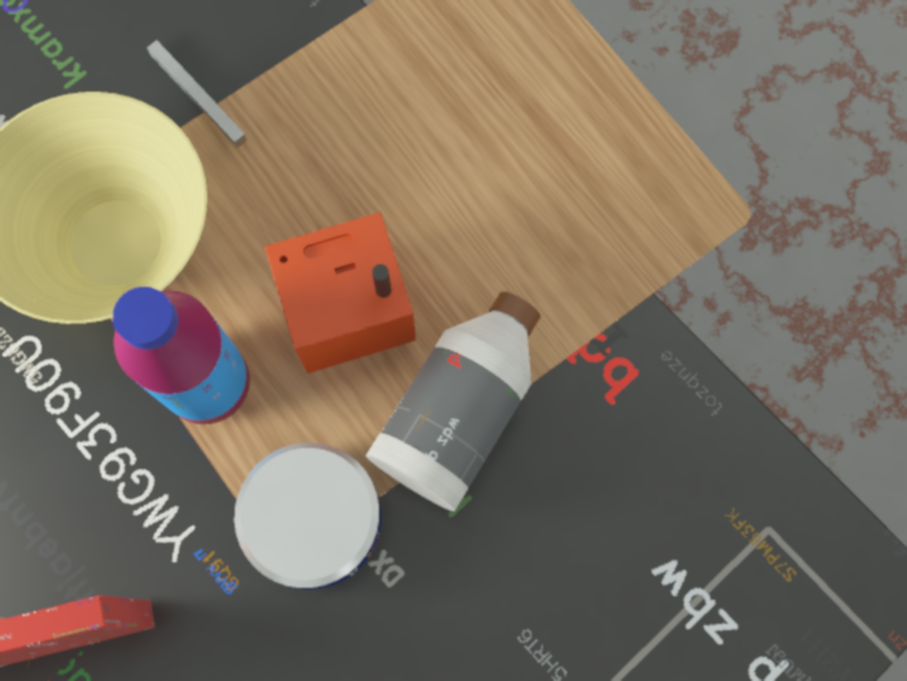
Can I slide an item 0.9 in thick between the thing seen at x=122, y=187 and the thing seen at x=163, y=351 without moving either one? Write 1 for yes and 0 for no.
0
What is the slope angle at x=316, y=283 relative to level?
0°.
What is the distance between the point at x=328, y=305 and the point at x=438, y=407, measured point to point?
3.5 in.
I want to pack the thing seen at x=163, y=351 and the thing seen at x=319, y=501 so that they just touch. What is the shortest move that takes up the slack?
1.6 in.
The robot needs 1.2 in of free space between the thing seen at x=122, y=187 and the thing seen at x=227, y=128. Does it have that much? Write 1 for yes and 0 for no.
1
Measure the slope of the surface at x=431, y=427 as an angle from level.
7°.
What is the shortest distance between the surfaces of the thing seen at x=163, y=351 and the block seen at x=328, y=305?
1.4 in.
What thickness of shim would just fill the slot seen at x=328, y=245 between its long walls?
0.3 in.
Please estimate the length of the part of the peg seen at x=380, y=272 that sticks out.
1.3 in.
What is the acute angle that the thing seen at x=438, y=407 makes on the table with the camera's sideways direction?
59°.
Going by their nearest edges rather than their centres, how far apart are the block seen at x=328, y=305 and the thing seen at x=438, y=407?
0.7 in.
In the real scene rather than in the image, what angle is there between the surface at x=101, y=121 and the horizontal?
59°.
